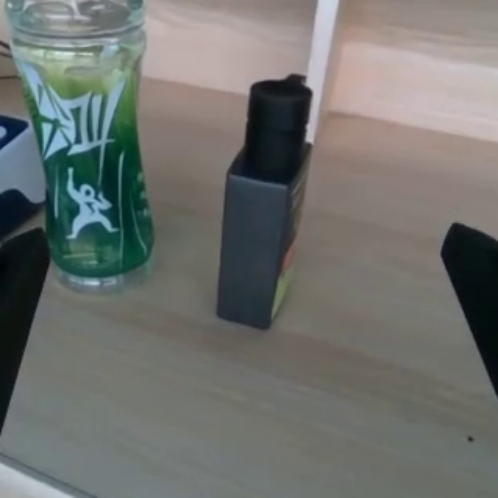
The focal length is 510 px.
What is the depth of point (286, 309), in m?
0.331
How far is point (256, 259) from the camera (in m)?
0.286
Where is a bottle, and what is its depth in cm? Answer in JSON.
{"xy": [267, 172], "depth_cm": 26.7}
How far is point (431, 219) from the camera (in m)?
0.420
